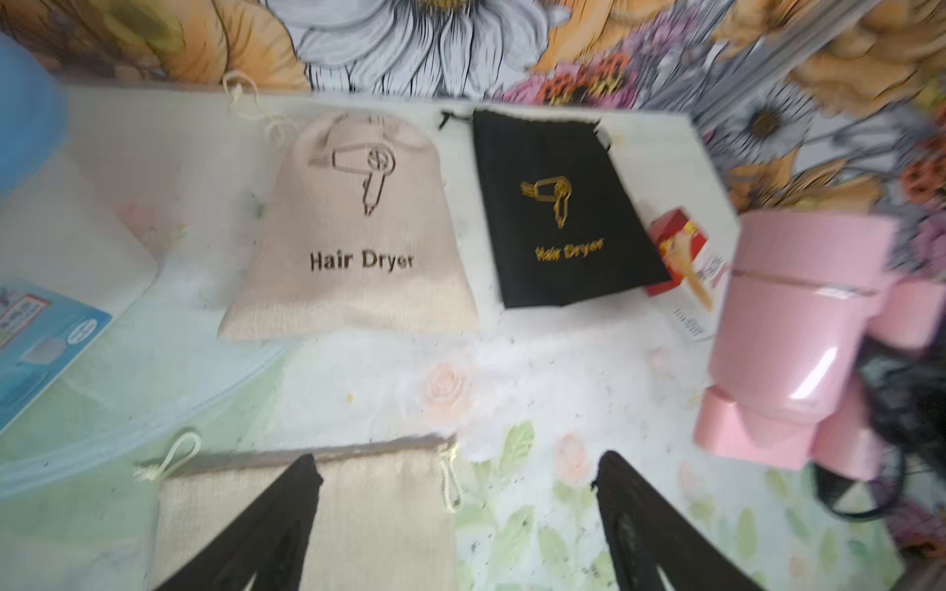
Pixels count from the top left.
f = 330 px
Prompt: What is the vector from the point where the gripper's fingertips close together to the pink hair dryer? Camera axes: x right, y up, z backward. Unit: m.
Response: (0.190, 0.047, -0.083)

